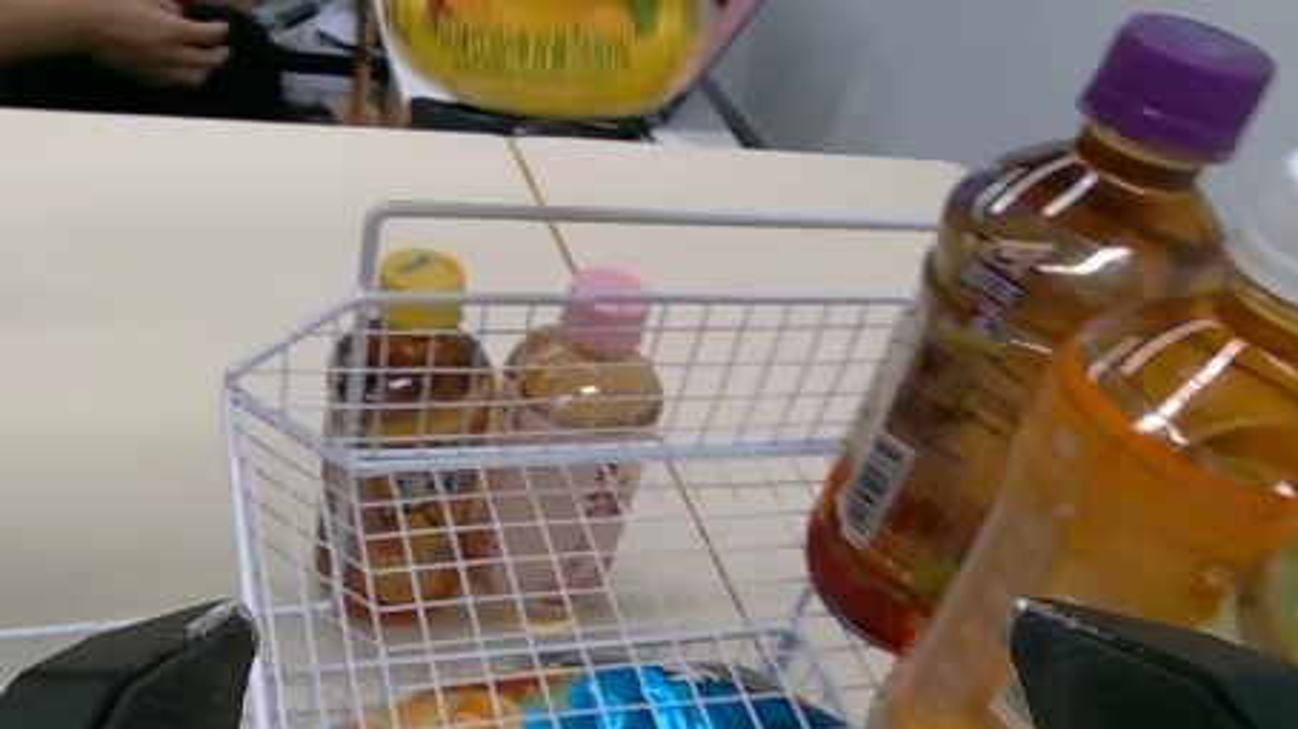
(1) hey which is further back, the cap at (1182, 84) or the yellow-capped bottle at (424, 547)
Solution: The yellow-capped bottle.
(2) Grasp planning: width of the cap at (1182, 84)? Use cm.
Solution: 2.9 cm.
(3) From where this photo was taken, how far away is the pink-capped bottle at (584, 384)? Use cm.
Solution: 39.5 cm.
